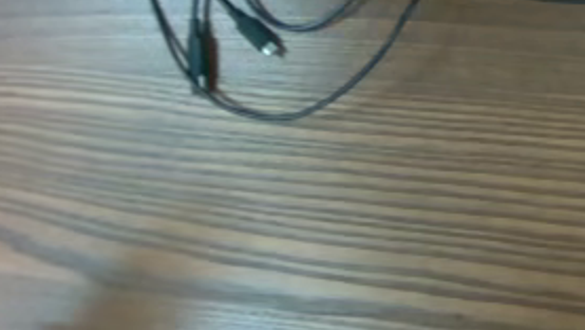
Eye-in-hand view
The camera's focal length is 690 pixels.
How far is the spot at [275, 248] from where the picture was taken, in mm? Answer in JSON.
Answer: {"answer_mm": 454}
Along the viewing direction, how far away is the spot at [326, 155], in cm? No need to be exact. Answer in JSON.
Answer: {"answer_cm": 43}
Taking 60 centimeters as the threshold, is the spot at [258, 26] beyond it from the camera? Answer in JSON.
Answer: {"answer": false}
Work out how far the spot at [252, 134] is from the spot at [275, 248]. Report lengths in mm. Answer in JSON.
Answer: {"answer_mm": 75}
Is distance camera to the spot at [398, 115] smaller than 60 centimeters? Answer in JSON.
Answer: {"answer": true}
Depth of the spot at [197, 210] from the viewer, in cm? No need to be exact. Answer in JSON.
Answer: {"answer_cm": 47}
